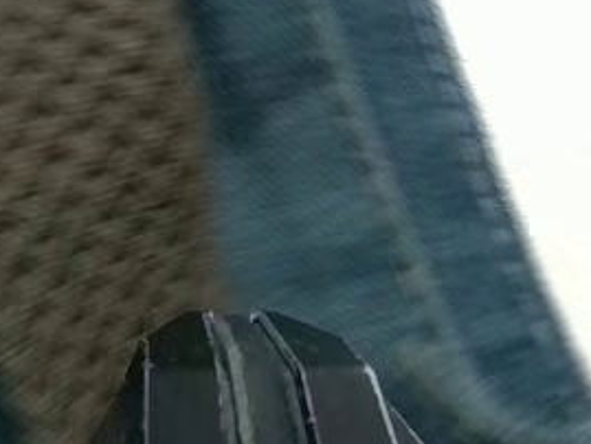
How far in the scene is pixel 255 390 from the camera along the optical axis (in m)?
0.07

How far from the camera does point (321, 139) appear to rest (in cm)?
11.4

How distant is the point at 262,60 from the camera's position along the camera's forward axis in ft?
0.37

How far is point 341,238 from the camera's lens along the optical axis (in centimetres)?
11.2

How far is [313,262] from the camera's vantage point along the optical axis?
4.31 inches

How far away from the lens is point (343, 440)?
2.58 inches

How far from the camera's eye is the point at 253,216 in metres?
0.11

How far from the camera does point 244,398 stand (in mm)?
70
